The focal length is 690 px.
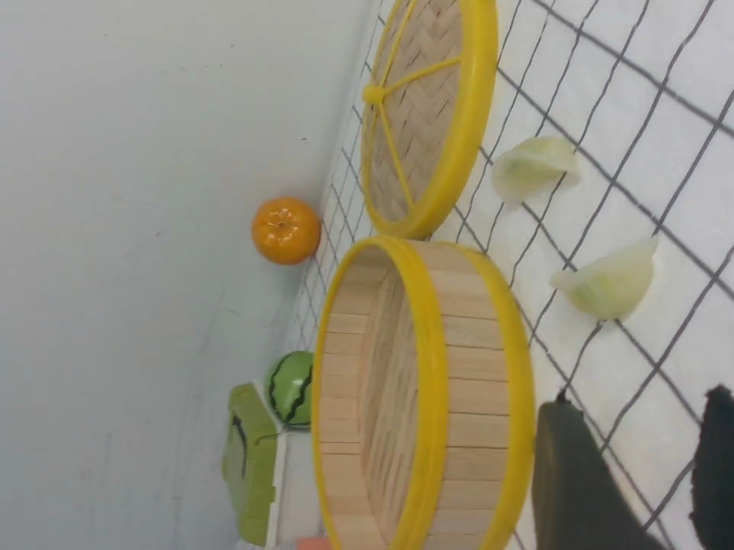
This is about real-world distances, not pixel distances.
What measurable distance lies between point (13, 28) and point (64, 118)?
9.6 centimetres

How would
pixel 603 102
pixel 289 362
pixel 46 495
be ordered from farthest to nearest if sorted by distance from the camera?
1. pixel 46 495
2. pixel 289 362
3. pixel 603 102

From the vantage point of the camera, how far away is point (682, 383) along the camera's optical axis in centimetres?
28.1

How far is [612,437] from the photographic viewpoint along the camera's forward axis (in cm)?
31.7

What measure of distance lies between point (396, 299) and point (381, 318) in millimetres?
33

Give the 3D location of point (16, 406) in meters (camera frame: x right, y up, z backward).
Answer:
(-0.459, -0.173, -0.911)

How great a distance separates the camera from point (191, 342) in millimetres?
943

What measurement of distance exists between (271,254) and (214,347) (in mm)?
221

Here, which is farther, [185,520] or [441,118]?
[185,520]

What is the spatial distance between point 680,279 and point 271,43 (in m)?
0.558

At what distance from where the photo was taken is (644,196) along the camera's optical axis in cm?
31.2

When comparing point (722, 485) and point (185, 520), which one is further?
point (185, 520)

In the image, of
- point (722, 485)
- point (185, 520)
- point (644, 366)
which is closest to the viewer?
point (722, 485)

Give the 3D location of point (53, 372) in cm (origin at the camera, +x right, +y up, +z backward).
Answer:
(-40.5, -12.6, -90.0)

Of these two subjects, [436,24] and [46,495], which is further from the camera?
[46,495]

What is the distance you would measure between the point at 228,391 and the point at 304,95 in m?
0.466

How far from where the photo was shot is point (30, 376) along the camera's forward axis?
892 millimetres

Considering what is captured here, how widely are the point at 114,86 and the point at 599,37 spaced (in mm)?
530

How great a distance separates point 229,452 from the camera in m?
0.798

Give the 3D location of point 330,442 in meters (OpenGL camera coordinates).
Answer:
(-0.029, -0.134, -0.550)

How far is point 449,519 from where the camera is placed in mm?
374

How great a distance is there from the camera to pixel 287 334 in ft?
3.170

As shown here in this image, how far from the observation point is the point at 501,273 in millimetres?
422
